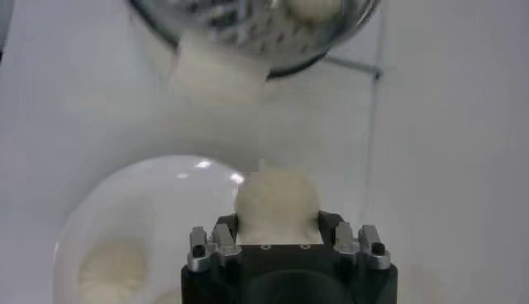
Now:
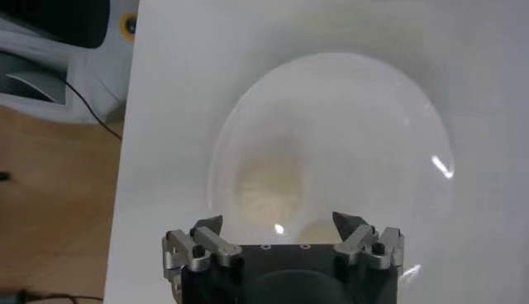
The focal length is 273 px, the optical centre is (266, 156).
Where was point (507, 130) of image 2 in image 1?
[328, 204]
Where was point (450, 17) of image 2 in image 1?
[279, 120]
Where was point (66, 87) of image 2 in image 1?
out of view
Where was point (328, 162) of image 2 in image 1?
[174, 241]
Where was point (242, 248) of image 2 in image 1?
on the gripper
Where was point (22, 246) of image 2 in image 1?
out of view
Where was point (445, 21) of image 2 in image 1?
[275, 122]
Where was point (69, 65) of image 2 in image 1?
out of view
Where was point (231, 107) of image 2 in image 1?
[82, 200]
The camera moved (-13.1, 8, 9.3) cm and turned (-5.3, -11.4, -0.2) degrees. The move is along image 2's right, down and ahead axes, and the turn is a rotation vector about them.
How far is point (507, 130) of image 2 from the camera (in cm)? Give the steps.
In image 1: (328, 204)
Lens distortion: small
Without the rotation = (328, 204) rotated by (5.3, 11.4, 0.2) degrees = (387, 181)
Parallax in x = 387 - 507 = -120 px
Pixels from centre = 387 - 266 = 121 px
Depth = (focal length * move right - pixels from centre * move ahead) / parallax = (273 * (-13.1) - 121 * 9.3) / (-120) = (-3576.3 - 1125.3) / (-120) = -4701.6 / (-120) = 39.2 cm
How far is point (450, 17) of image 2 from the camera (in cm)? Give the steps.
In image 1: (279, 120)
Lens distortion: small
Without the rotation = (279, 120) rotated by (5.3, 11.4, 0.2) degrees = (336, 92)
Parallax in x = 336 - 450 = -114 px
Pixels from centre = 336 - 266 = 70 px
Depth = (focal length * move right - pixels from centre * move ahead) / parallax = (273 * (-13.1) - 70 * 9.3) / (-114) = (-3576.3 - 651) / (-114) = -4227.3 / (-114) = 37.1 cm
